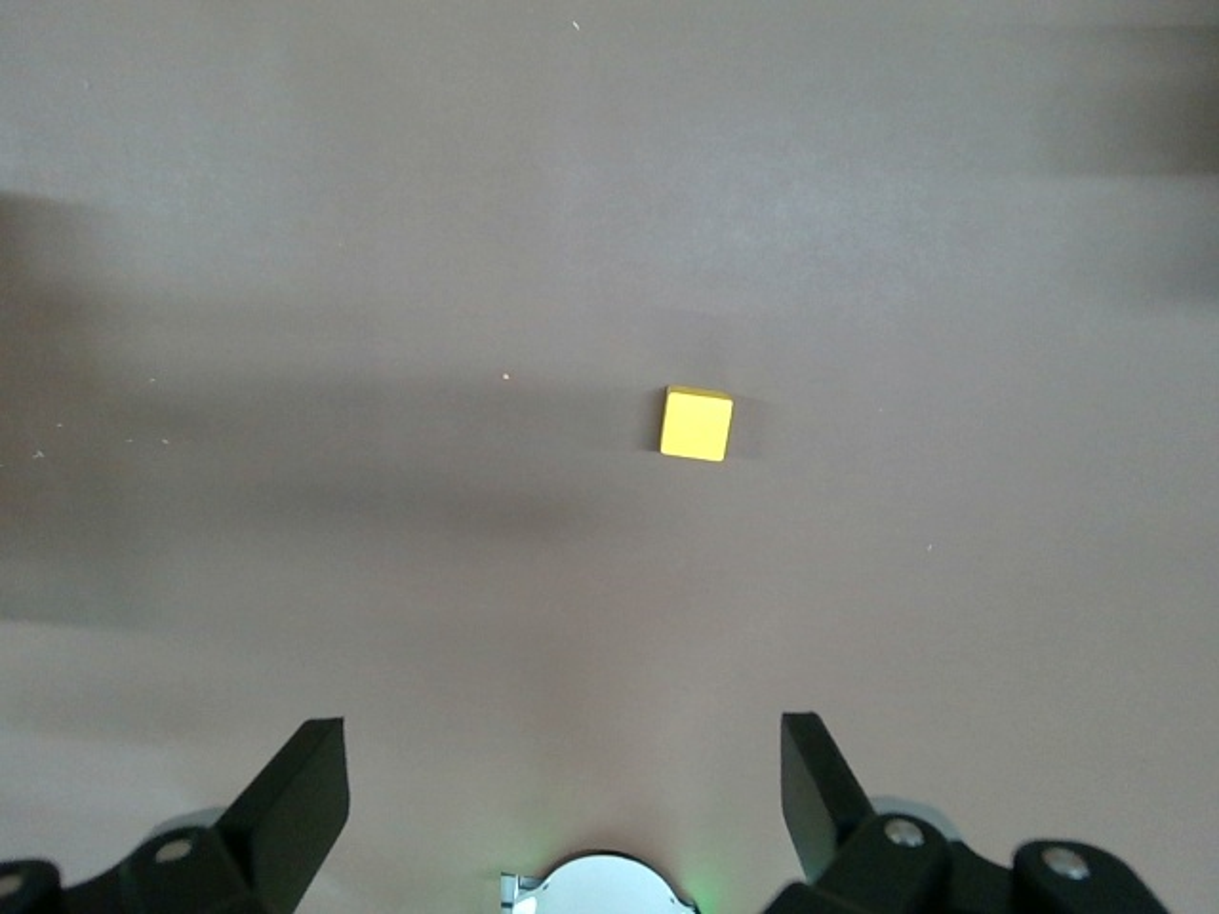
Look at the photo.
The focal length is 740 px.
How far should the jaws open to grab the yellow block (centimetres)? approximately 5.0 cm
